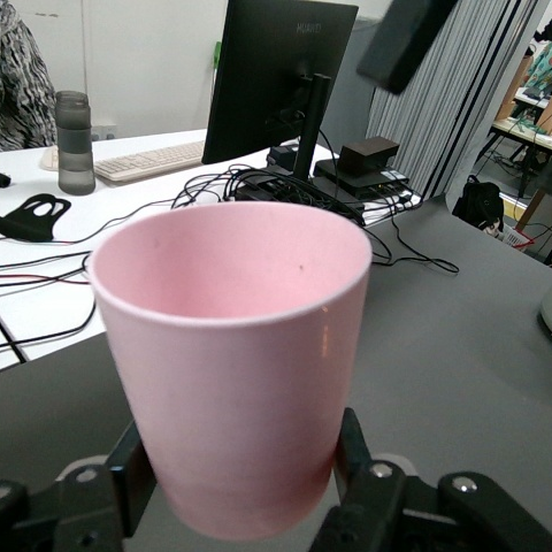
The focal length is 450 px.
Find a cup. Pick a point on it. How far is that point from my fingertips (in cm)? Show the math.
Where the fingertips would meet: at (248, 449), depth ≈ 16.4 cm
Cup: at (230, 301), depth ≈ 14.7 cm
Ahead = object depth - fingertip depth = 14.7 - 16.4 = -1.7 cm
Right of the fingertips ≈ -0.5 cm
Down from the fingertips ≈ -5.5 cm
Distance = √(ahead² + right² + down²) = √((-1.7)² + (-0.5)² + (-5.5)²) = 5.8 cm
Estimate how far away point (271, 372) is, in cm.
9.2
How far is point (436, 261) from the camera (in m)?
1.07
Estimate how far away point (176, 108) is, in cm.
255.0
